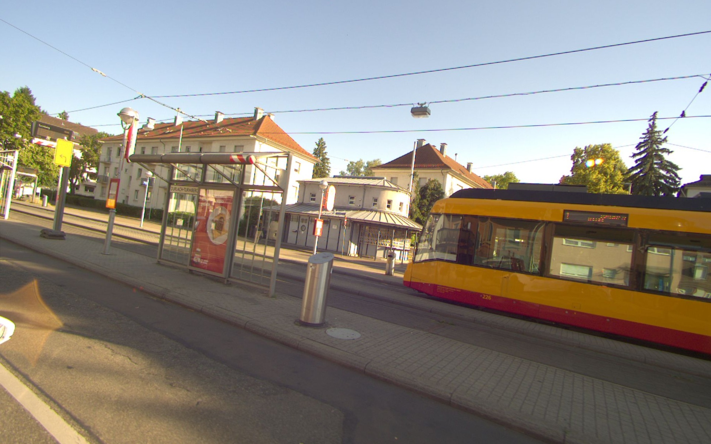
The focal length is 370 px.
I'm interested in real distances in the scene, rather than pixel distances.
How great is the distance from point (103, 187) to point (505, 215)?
6250cm

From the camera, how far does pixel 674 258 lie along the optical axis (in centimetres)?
753

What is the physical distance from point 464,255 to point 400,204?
1929cm

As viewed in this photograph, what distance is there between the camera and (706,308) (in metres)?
7.23

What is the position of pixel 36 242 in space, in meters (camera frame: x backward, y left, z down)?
(-10.02, 8.80, 0.28)

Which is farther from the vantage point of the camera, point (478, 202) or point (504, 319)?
point (478, 202)

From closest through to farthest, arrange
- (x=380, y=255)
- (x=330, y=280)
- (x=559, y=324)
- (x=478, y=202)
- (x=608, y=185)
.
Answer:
1. (x=330, y=280)
2. (x=559, y=324)
3. (x=478, y=202)
4. (x=380, y=255)
5. (x=608, y=185)

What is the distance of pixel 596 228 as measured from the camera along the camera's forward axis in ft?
27.2

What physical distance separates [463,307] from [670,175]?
43129 millimetres

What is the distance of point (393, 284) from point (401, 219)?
47.4 feet

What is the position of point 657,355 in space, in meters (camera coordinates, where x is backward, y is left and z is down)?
(-6.81, -5.60, 2.22)

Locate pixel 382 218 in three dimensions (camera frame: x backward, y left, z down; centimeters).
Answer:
(-2684, -189, -97)

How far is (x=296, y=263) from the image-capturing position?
15.9 m

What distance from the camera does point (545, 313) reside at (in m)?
8.65

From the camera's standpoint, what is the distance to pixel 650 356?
6.67m

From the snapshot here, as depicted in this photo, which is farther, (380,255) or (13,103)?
(13,103)

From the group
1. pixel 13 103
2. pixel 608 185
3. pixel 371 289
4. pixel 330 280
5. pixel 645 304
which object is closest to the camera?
pixel 330 280

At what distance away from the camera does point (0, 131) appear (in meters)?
41.2

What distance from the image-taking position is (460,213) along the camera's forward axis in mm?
10064

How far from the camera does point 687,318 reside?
7.35 m

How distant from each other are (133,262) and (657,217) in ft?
39.2

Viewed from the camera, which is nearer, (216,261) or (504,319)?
(216,261)

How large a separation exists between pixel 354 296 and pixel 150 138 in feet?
162
